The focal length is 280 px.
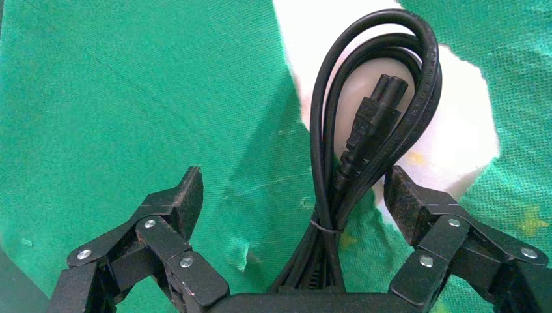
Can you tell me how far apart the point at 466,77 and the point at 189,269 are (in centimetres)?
15.2

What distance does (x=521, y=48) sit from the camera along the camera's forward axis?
131mm

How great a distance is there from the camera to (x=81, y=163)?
263mm

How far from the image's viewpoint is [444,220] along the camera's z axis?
0.343ft

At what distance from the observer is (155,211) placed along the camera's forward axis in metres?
0.115

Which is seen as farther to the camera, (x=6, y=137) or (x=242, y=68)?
(x=6, y=137)

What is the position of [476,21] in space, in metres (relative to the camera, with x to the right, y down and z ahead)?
(0.095, -0.066, 0.133)

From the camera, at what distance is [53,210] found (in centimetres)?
29.9

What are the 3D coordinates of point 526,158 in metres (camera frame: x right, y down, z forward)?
(0.125, -0.001, 0.140)

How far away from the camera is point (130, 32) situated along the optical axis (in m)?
0.205

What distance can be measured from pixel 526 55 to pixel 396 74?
5.6 cm

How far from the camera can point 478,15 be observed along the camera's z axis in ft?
0.435

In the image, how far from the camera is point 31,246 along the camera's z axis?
332 mm

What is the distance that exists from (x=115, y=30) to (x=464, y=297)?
0.293 meters

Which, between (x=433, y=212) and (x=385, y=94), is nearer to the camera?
(x=433, y=212)

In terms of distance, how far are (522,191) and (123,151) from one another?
0.274 meters

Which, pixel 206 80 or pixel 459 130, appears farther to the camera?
pixel 206 80
